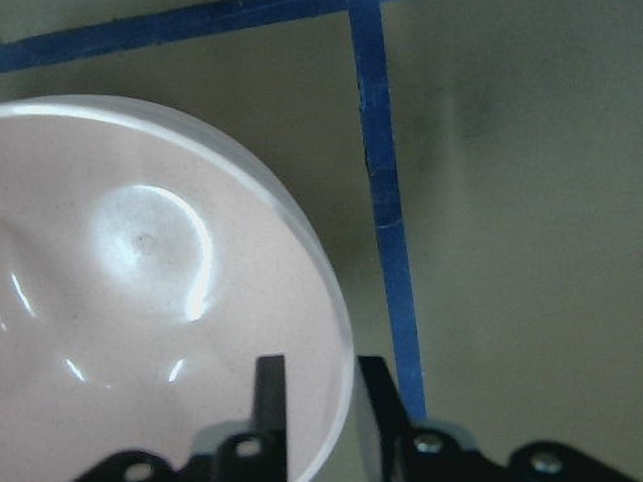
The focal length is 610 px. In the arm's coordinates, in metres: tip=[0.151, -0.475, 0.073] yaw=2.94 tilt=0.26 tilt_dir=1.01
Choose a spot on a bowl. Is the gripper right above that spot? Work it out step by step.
Bowl: pixel (49, 293)
Where the gripper would land: (322, 345)
Error right in the picture ≈ -0.096 m
Error up in the picture ≈ -0.001 m
Picture right, in the arm's axes = (cos(yaw), sin(yaw)) = (cos(2.94), sin(2.94)) = (-0.980, 0.200)
Picture up, in the arm's axes = (-sin(yaw), cos(yaw)) = (-0.200, -0.980)
Move = error right * picture right + error up * picture up = -0.096 * (-0.980, 0.200) + (-0.001) * (-0.200, -0.980) = (0.094, -0.018) m
New position = tip + move = (0.151, -0.475) + (0.094, -0.018) = (0.245, -0.493) m
Length of the move = sqrt(0.094^2 + (-0.018)^2) = 0.096 m
Lined up (within 0.02 m)? 0.096 >= 0.02, so no
